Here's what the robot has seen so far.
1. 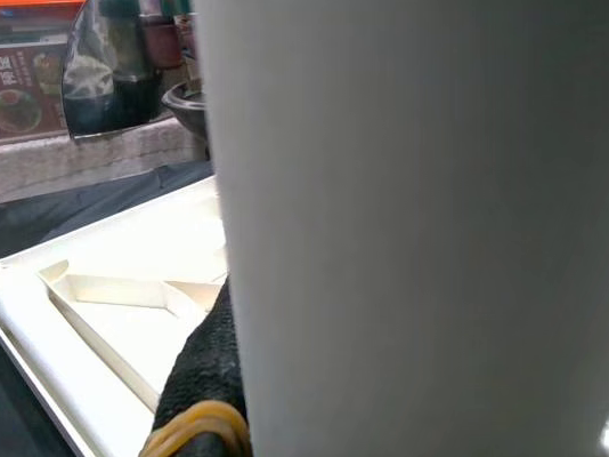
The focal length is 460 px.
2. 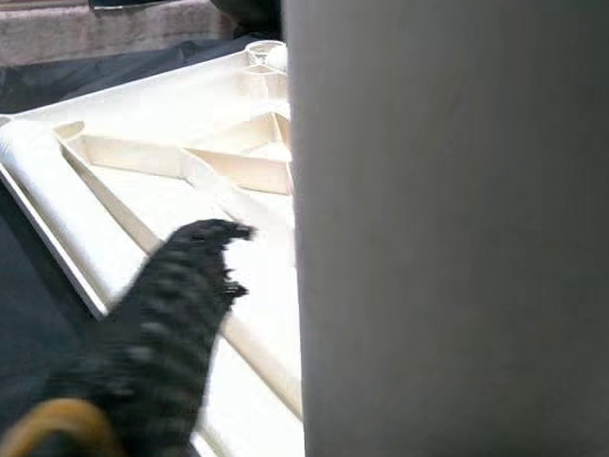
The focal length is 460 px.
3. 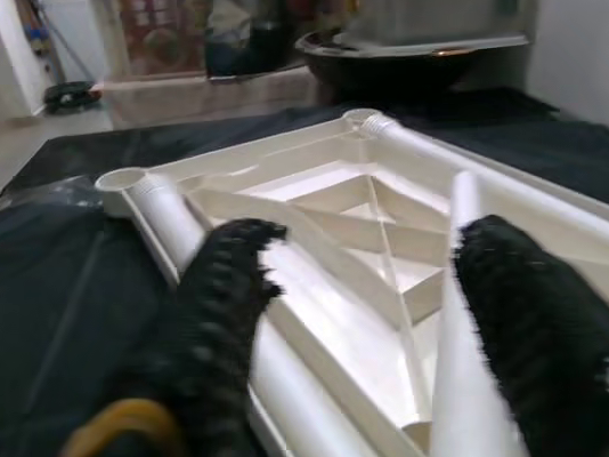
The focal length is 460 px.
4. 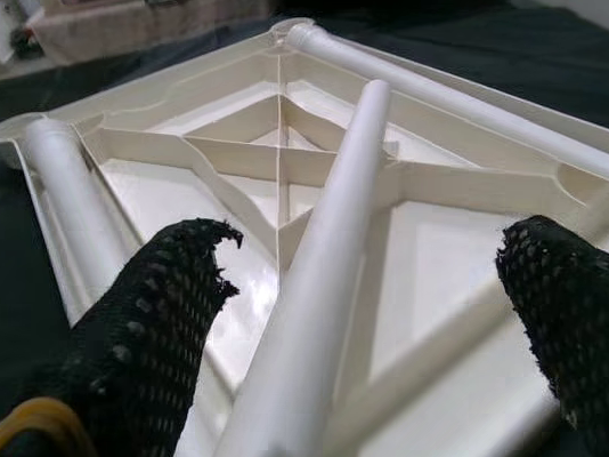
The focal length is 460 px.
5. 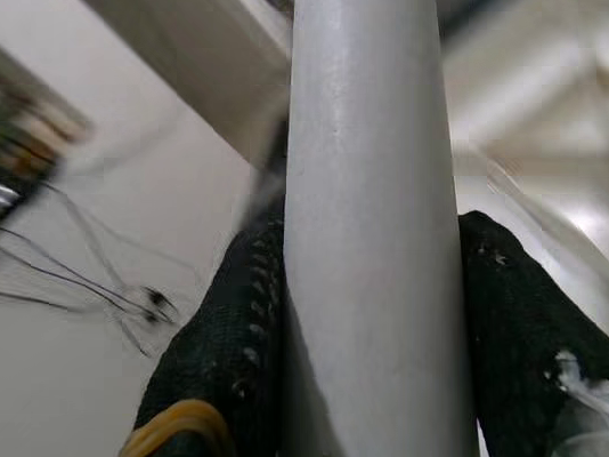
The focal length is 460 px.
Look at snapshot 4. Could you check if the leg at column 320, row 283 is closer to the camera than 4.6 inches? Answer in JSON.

{"estimate": false}

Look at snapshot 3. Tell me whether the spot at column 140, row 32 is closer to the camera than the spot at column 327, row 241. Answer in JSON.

{"estimate": false}

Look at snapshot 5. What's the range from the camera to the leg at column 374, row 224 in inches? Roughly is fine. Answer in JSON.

{"estimate_in": 3}

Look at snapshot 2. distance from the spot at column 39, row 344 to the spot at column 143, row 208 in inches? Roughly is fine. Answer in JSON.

{"estimate_in": 4}

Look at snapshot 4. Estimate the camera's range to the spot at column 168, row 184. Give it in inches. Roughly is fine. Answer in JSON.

{"estimate_in": 14}

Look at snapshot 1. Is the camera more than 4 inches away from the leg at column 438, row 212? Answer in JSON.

{"estimate": false}

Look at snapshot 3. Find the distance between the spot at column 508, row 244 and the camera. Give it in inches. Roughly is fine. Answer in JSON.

{"estimate_in": 3}

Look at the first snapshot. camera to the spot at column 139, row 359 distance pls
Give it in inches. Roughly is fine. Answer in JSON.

{"estimate_in": 14}

